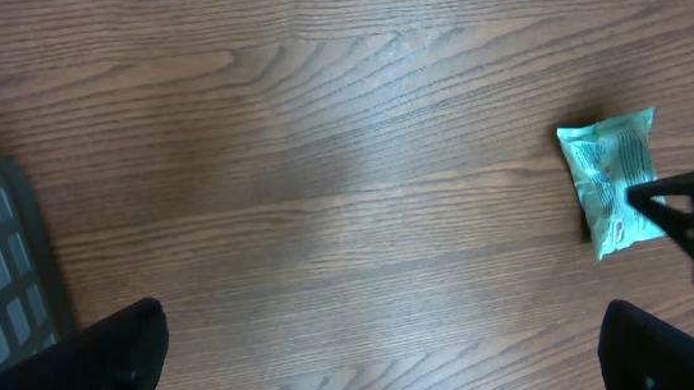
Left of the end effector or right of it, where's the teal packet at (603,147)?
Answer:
Right
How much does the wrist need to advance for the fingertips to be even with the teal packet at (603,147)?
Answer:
269mm
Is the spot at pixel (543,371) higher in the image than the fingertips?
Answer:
No
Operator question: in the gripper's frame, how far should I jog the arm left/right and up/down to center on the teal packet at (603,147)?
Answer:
Right 201mm, down 67mm
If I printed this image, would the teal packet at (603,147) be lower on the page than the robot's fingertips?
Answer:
No
